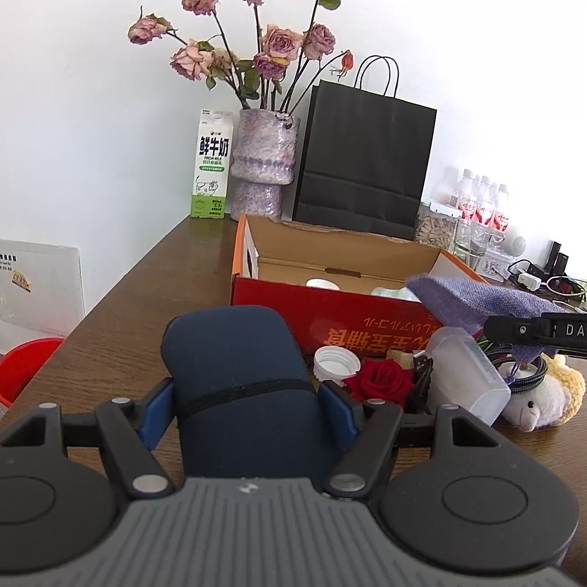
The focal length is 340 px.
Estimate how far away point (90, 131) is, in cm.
72.5
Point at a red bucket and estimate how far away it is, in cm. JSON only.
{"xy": [23, 366], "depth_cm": 89.2}
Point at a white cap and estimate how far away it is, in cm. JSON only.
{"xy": [337, 361], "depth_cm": 28.1}
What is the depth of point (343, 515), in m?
0.049
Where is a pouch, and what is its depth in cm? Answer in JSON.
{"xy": [474, 296], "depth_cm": 21.4}
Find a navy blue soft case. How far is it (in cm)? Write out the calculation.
Location: (235, 361)
Opposite edges: (173, 410), (310, 384)
Apparent size = sqrt((310 - 173)^2 + (410 - 384)^2) = 139 px
True size: about 5.6 cm
Distance = focal length * true size / apparent size = 340 * 5.6 / 139 = 13.7 cm
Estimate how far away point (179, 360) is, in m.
0.140
